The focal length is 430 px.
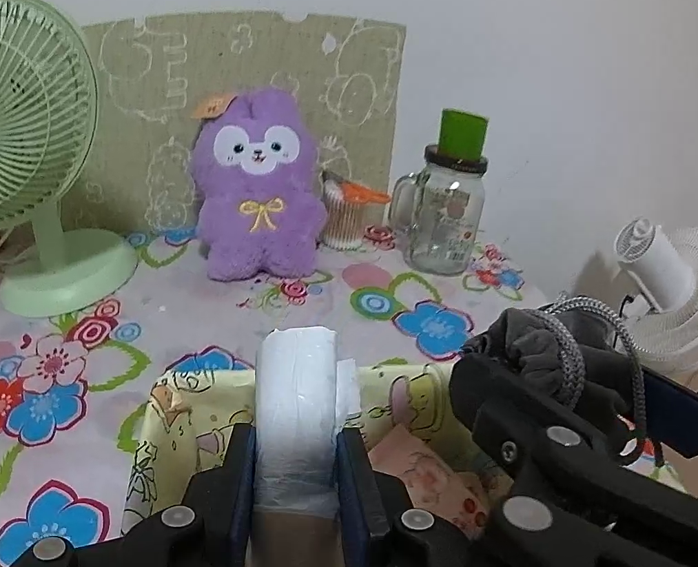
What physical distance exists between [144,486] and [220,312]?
263mm

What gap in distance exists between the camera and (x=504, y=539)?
0.146ft

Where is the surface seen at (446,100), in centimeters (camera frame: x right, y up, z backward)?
(13.8, 24.8, -53.1)

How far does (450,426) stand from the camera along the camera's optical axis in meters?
0.224

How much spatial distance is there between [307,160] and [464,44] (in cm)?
28.1

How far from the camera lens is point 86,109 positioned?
0.866ft

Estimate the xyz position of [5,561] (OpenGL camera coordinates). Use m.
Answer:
(-0.200, -0.162, -0.147)

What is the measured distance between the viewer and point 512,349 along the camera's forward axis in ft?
0.370

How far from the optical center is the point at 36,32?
0.667 ft

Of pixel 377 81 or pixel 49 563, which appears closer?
pixel 49 563

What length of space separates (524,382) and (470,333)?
0.318 meters

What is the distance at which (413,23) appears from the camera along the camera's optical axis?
46.4cm

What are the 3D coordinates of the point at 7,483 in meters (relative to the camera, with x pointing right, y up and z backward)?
(-0.226, -0.131, -0.191)

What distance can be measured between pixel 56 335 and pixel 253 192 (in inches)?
9.38

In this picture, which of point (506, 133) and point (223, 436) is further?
point (506, 133)

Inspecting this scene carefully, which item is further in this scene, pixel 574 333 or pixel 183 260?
pixel 183 260

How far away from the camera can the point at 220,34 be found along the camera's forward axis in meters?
0.420

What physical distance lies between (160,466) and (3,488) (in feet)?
0.541

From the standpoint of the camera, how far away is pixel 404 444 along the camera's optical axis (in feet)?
0.686

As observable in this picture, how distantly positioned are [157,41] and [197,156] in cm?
16.0

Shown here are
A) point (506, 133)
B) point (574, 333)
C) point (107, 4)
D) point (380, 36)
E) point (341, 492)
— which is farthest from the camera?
point (506, 133)

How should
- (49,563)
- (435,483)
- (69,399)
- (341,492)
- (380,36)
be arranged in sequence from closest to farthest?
1. (49,563)
2. (341,492)
3. (435,483)
4. (69,399)
5. (380,36)

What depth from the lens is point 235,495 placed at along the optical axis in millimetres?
76
